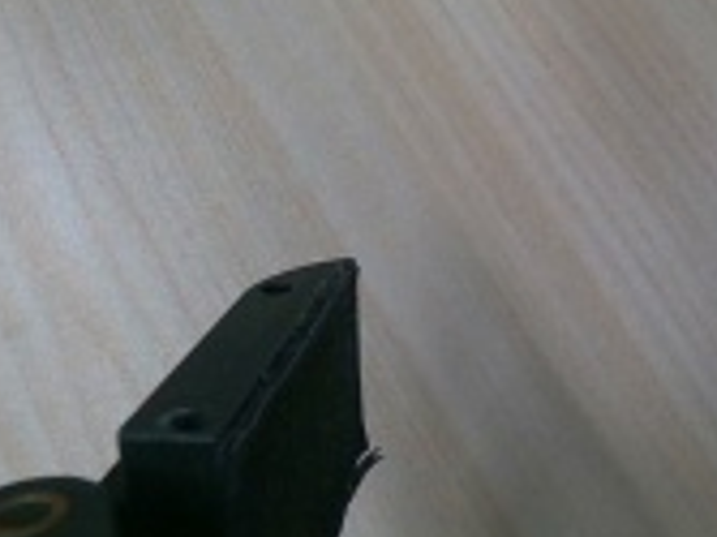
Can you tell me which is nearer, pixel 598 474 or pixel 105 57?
pixel 598 474

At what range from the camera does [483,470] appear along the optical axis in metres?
0.129

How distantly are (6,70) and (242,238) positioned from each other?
46mm

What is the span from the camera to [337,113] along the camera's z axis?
14.3cm

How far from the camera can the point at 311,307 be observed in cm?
8.8

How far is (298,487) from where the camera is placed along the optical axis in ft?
0.267

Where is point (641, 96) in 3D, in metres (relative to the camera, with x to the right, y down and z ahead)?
(0.042, -0.026, 0.135)

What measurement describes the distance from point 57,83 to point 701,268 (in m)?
0.101

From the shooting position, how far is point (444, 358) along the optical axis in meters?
0.133

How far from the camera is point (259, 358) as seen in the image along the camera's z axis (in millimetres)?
79

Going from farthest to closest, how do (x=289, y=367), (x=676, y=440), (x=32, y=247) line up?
(x=32, y=247) > (x=676, y=440) > (x=289, y=367)

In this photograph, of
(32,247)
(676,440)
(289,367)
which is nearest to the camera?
(289,367)

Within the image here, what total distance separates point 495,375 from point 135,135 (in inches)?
2.56

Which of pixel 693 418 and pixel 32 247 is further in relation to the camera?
pixel 32 247

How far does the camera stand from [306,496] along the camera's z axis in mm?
84

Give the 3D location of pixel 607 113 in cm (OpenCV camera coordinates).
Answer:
(3.7, -2.3, 13.5)

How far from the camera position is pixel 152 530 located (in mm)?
70

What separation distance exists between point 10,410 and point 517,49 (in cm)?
9.0

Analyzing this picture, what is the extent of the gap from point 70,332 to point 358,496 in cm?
4.8

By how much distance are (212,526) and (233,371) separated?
0.043 ft

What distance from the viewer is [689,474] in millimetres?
123

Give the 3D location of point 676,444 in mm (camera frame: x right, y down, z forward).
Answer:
(44, 25, 125)
